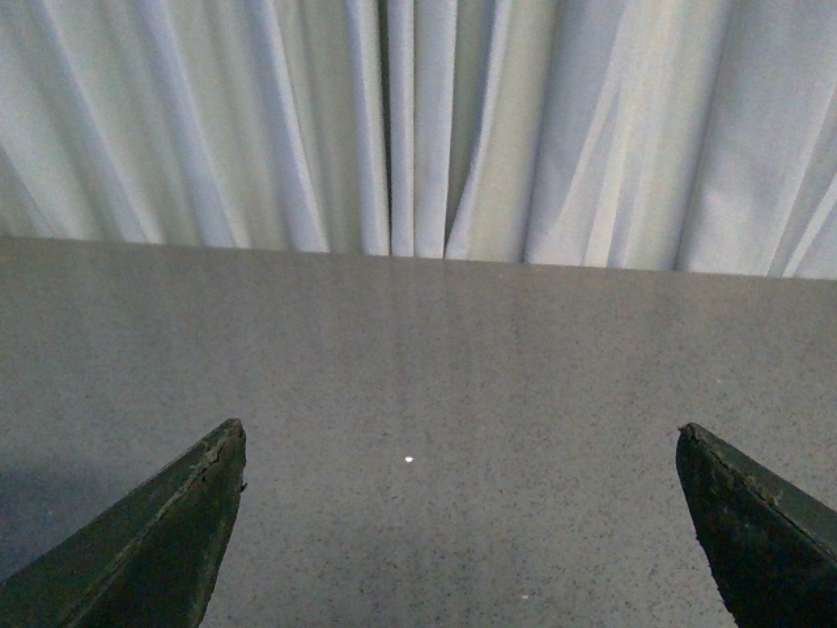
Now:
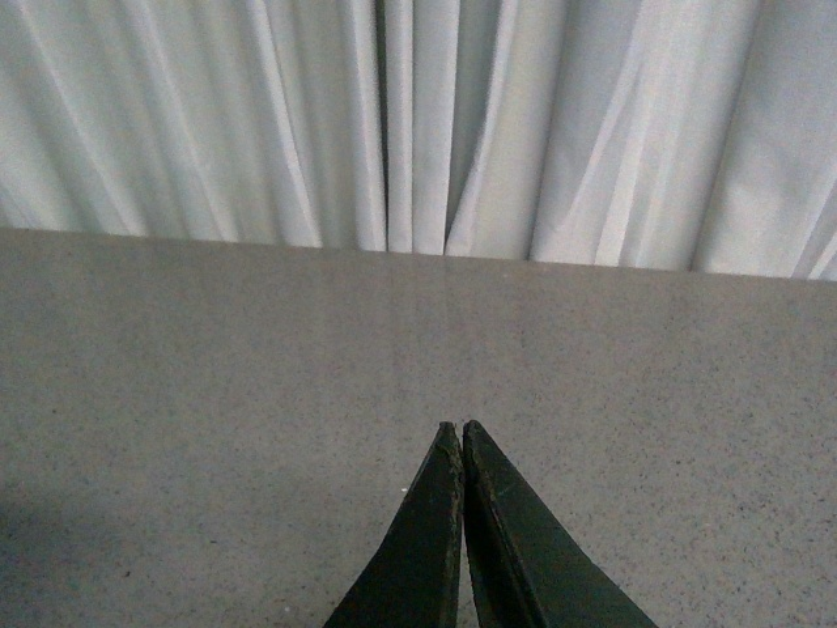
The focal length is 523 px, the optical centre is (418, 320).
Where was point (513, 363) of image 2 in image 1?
[508, 351]
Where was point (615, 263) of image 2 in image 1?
[603, 264]
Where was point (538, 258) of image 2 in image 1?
[531, 260]
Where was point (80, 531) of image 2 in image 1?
[116, 496]
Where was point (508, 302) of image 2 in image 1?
[503, 299]
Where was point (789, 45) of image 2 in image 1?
[752, 63]
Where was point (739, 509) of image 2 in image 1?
hidden
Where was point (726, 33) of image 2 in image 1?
[697, 52]
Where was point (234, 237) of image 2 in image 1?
[247, 244]
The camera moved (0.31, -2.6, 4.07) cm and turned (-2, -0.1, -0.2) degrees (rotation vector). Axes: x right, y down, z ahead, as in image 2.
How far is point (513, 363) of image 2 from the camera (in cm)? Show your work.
In image 1: (508, 351)
Lens distortion: small
Corrected for the turn = (508, 351) rotated by (2, 0.1, 0.2) degrees = (509, 333)
Disparity in y = 333 - 363 = -30 px
Pixels from centre = 333 - 320 = 13 px
Depth = (focal length * move down - pixels from centre * move ahead) / disparity = (523 * (-2.6) - 13 * 4.07) / (-30) = (-1359.8 - 52.91) / (-30) = -1412.71 / (-30) = 47.1 cm
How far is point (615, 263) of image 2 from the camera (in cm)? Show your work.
In image 1: (603, 264)
Lens distortion: small
Corrected for the turn = (603, 264) rotated by (2, 0.1, 0.2) degrees = (605, 246)
Disparity in y = 246 - 263 = -17 px
Pixels from centre = 246 - 320 = -74 px
Depth = (focal length * move down - pixels from centre * move ahead) / disparity = (523 * (-2.6) - (-74) * 4.07) / (-17) = (-1359.8 - (-301.18)) / (-17) = -1058.62 / (-17) = 62.3 cm
